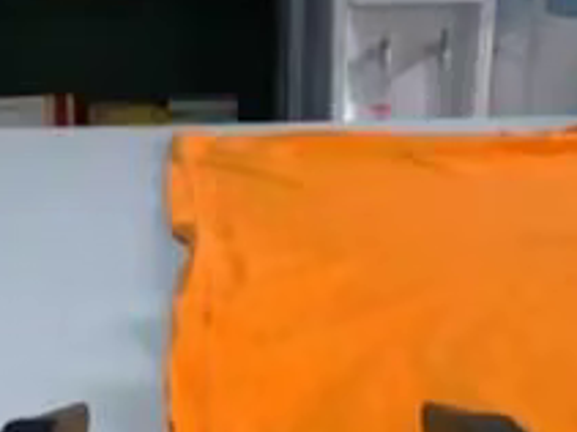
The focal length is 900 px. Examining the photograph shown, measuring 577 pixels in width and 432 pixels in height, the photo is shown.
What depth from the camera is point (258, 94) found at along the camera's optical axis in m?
1.964

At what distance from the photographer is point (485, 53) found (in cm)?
166.5

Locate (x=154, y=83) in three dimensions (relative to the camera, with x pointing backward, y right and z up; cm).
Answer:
(-193.3, -29.3, 28.7)

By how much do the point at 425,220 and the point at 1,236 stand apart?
0.764 ft

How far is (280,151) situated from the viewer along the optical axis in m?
0.626

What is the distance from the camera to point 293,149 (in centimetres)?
63.0

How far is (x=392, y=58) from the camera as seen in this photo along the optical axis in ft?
5.406

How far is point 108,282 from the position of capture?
1.396 feet

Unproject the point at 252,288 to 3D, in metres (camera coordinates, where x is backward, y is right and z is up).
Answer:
(-0.414, -0.017, -0.033)

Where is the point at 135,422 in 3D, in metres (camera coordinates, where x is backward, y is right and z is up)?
(-0.314, -0.054, -0.072)

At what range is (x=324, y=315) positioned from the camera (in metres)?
0.391

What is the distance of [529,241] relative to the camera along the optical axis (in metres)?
0.475

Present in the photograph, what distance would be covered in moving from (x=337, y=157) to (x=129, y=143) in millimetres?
159

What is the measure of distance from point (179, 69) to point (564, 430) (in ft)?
5.567

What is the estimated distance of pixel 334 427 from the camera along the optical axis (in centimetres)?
30.8
